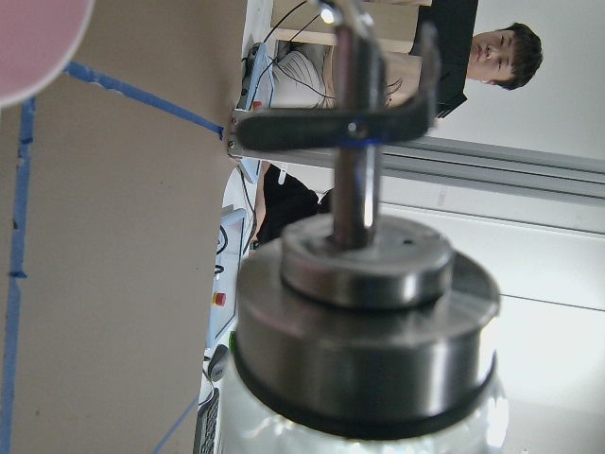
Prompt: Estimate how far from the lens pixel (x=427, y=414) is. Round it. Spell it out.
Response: fourteen centimetres

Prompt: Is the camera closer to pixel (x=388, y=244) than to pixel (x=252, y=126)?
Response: no

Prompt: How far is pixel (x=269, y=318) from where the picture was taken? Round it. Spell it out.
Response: fifteen centimetres

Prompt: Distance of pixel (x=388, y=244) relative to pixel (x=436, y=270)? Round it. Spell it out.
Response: two centimetres

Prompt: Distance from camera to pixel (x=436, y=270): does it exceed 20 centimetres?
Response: no

